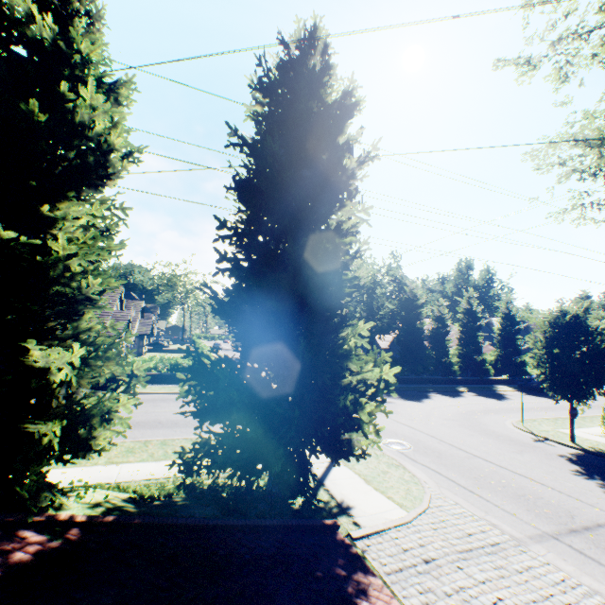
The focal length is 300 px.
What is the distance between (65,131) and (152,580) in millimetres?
7230

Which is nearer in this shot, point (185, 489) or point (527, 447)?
point (185, 489)

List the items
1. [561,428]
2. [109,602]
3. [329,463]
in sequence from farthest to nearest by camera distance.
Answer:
1. [561,428]
2. [329,463]
3. [109,602]

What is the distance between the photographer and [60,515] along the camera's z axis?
16.0 ft

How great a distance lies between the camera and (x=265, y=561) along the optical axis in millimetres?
4957

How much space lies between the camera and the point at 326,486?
317 inches

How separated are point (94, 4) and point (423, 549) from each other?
13230 millimetres

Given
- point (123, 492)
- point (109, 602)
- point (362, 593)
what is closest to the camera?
point (109, 602)

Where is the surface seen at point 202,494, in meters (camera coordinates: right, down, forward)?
(-2.28, 4.41, 6.93)

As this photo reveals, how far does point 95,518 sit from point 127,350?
3.77 metres

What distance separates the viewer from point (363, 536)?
20.2ft

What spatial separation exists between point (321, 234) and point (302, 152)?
2.08 m

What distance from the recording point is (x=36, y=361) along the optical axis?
5211 millimetres

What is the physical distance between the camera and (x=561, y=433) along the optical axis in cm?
1484

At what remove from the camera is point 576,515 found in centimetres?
751

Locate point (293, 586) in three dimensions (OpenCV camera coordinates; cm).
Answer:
(-14, 428, 456)

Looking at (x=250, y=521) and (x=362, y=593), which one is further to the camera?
(x=250, y=521)

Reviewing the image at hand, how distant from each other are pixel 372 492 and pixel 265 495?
112 inches

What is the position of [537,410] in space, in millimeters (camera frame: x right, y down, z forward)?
(16138, 7436, 20781)

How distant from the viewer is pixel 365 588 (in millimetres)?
4844

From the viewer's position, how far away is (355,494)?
304 inches

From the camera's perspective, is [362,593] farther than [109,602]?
Yes

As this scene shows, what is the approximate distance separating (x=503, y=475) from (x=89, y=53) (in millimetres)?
15328
